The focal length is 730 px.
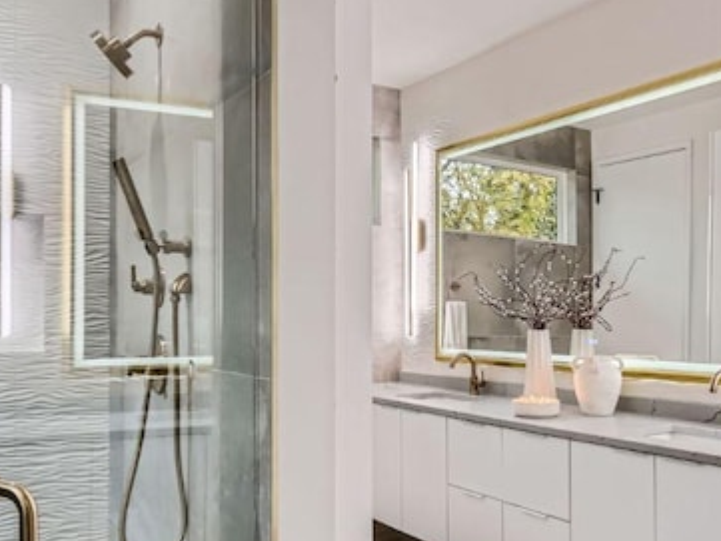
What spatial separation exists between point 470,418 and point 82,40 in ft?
7.11

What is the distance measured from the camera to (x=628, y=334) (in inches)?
124

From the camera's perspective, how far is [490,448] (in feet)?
9.80

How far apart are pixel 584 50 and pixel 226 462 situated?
2794 mm

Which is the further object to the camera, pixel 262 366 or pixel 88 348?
pixel 88 348

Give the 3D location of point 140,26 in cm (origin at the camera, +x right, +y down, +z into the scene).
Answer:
(-43, -48, 153)

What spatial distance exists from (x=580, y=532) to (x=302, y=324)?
5.72ft

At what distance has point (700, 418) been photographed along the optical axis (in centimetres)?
274

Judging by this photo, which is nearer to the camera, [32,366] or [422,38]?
[32,366]

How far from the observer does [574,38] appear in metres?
3.45

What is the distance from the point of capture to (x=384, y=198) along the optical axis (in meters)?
4.63

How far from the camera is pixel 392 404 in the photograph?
3725 millimetres

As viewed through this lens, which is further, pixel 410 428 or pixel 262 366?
pixel 410 428

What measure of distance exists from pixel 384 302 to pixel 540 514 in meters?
2.10

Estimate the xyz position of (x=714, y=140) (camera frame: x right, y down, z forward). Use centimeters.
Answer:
(141, -52, 285)

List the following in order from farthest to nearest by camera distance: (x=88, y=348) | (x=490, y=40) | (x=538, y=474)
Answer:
(x=490, y=40), (x=538, y=474), (x=88, y=348)

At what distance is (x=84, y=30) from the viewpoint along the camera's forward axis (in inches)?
61.8

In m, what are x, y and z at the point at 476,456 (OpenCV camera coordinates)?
(0.50, 0.80, 3.07)

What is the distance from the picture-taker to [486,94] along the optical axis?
4056 millimetres

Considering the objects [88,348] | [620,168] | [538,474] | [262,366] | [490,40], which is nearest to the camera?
[262,366]

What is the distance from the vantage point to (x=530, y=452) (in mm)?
2768

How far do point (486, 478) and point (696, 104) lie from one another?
5.77 ft

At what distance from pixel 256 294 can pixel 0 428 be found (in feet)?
1.83
